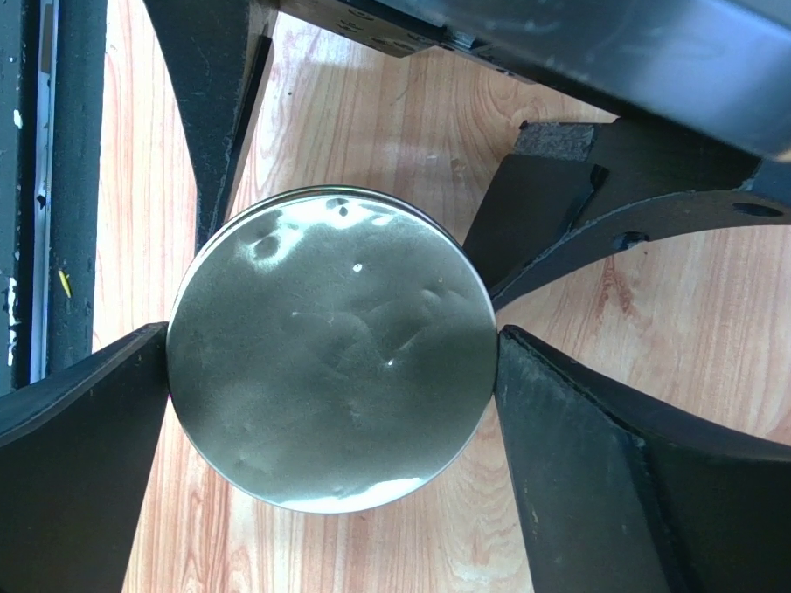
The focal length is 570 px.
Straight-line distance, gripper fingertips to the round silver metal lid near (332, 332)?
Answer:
Approximately 0.016 m
